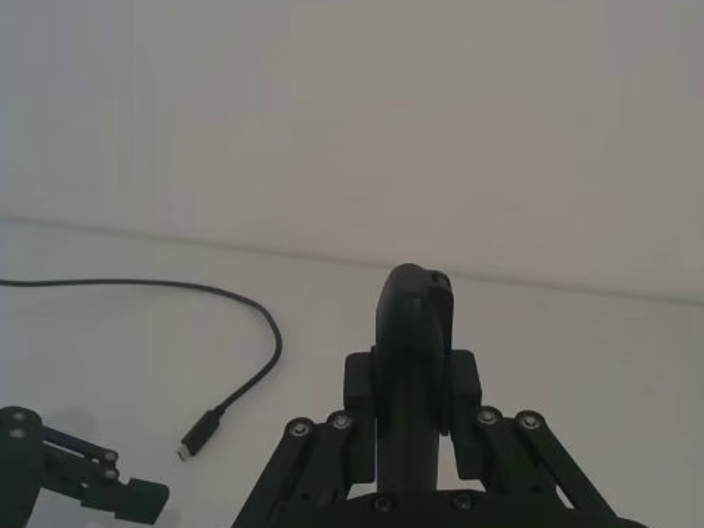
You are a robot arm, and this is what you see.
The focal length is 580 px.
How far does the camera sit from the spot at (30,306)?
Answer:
Roughly 48.1 cm
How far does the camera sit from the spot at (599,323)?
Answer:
Roughly 44.9 cm
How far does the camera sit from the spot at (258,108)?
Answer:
Roughly 52.0 cm
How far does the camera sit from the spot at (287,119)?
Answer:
Roughly 51.5 cm
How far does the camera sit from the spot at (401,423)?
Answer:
Roughly 15.6 cm
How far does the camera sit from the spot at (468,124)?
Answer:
Roughly 47.2 cm
